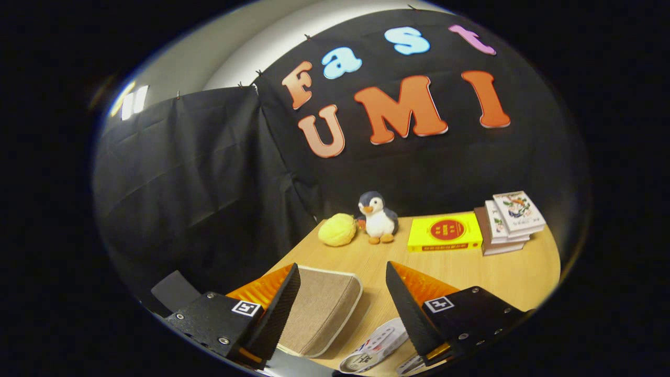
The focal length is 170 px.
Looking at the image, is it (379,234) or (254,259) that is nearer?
(379,234)

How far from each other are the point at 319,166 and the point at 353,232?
55.5 cm

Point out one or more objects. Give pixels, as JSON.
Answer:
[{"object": "shoe", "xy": [375, 347]}]

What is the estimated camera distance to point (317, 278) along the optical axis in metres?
0.337

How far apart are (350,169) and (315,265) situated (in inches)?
23.30

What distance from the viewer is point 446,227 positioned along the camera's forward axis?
532mm

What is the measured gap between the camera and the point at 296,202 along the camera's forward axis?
47.69 inches

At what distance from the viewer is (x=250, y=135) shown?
1057 mm

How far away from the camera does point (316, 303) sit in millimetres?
269

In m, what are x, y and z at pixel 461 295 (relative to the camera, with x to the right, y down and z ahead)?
(0.071, 0.067, 0.064)

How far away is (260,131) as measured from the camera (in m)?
1.107

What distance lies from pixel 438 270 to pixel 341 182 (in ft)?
2.474

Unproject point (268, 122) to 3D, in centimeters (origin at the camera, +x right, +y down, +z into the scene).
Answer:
(-55.7, -64.4, 113.3)

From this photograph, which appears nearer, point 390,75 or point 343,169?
point 390,75

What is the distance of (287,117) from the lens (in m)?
1.012

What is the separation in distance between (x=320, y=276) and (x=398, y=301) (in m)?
0.281

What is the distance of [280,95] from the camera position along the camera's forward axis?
37.63 inches
